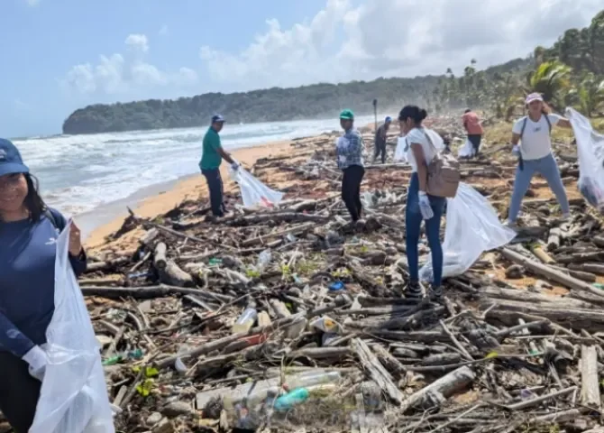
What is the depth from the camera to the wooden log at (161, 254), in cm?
640.6
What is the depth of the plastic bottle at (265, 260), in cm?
636.7
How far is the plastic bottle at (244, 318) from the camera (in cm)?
451.6
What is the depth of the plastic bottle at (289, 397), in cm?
316.8
